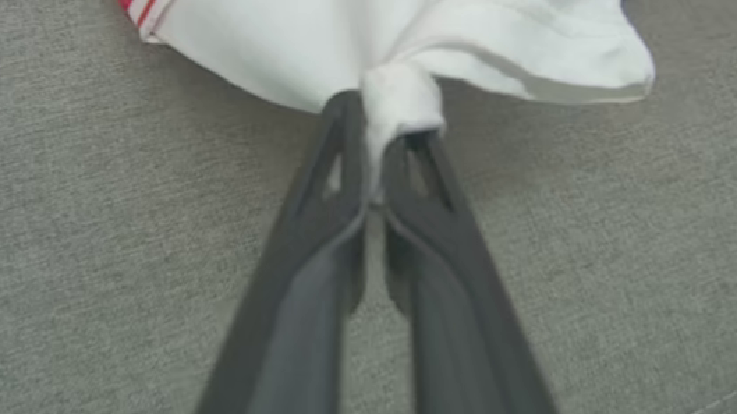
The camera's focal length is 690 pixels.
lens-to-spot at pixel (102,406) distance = 17.6cm
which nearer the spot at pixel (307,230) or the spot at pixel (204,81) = The spot at pixel (307,230)
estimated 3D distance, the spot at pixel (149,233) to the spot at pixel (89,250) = 1.6cm
